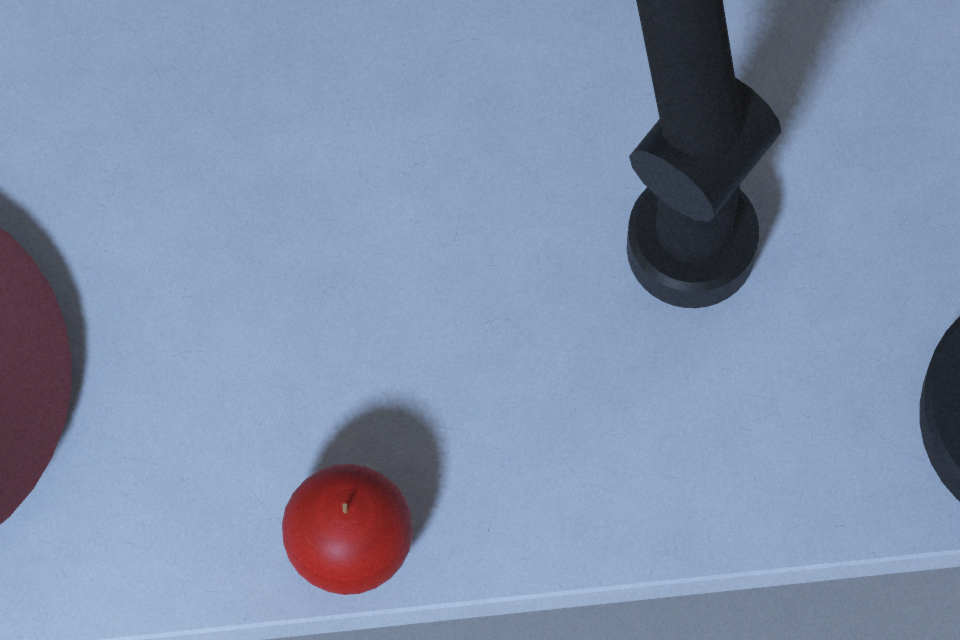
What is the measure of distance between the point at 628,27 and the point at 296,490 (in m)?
0.363

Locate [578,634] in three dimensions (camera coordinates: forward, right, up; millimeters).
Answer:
(3073, 77, -245)

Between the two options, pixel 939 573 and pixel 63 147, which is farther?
pixel 939 573

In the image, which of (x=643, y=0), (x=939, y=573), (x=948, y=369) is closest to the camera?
(x=643, y=0)

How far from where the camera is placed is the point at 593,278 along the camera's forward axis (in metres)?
2.289

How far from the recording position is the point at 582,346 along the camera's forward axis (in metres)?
2.274

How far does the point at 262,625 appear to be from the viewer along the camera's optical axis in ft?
7.277

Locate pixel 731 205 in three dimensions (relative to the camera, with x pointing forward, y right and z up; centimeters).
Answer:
(219.3, 14.0, 6.4)

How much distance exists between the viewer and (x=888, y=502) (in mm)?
2241

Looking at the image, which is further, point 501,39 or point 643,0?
point 501,39

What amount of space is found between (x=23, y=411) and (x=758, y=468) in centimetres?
42.1

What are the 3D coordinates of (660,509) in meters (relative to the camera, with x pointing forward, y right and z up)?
(2.240, 0.103, -0.108)

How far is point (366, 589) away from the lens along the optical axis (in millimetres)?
2190

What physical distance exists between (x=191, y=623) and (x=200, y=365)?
0.506ft

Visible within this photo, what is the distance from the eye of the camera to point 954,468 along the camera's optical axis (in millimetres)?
2214

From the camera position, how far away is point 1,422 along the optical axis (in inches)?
88.56

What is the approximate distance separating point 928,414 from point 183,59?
49.0 centimetres

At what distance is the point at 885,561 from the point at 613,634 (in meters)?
0.858

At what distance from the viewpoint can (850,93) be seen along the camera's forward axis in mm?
2329

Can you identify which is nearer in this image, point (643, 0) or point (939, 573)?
point (643, 0)

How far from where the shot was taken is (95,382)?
226.7cm

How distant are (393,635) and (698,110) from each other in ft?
3.548

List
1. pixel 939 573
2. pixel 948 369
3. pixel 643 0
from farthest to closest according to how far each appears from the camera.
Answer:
pixel 939 573
pixel 948 369
pixel 643 0
